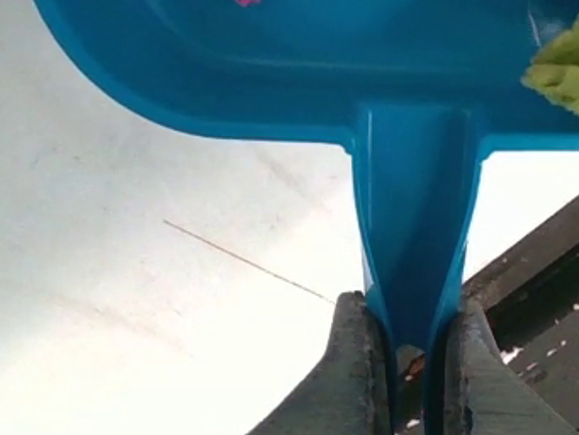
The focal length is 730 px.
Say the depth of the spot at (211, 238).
22.4 cm.
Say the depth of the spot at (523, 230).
21.0 cm.
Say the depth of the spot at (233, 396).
24.4 cm.
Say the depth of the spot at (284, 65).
13.1 cm.
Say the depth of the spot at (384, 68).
12.9 cm.
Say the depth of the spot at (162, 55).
12.8 cm.
